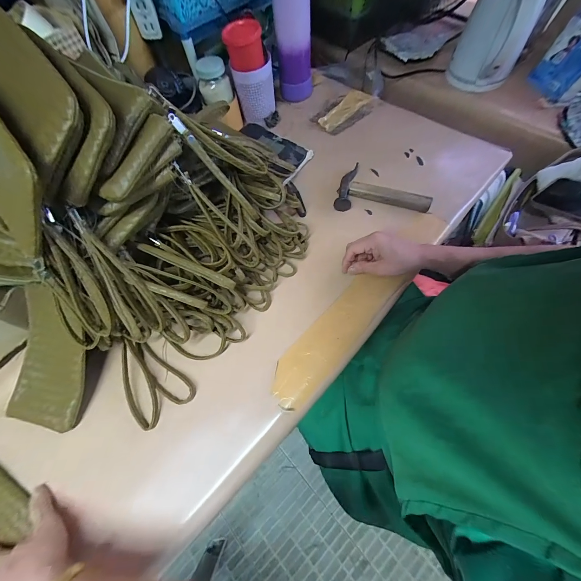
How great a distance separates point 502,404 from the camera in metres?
0.172

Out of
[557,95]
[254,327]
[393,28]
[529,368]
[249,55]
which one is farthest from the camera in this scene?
[393,28]

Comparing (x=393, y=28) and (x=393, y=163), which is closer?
(x=393, y=163)

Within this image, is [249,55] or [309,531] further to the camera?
[309,531]

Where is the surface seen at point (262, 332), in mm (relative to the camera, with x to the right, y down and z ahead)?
(-47, 70, 441)

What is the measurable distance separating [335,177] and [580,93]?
638 mm

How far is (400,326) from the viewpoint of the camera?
409 millimetres

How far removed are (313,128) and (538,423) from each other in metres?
0.675

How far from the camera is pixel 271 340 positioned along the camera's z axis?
43.6 centimetres

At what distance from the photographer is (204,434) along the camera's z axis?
38.0 centimetres

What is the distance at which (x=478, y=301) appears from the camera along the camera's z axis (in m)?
0.254

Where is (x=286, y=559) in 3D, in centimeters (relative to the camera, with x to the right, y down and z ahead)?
(-1.4, 95.0, 92.5)

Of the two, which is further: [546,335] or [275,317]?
[275,317]

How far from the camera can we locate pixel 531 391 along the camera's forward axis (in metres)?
0.163

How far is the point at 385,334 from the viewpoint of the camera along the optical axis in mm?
424

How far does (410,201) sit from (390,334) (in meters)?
0.267

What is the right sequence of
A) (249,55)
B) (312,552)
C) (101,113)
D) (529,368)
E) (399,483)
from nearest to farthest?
(529,368)
(399,483)
(101,113)
(249,55)
(312,552)

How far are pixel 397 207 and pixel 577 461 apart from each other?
459 mm

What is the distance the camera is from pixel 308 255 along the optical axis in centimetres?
48.2

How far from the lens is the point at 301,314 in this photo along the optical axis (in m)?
0.460

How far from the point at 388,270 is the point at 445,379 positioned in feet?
0.758

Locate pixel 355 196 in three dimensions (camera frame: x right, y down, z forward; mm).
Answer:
(131, -188, 527)

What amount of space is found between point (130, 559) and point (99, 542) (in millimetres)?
47
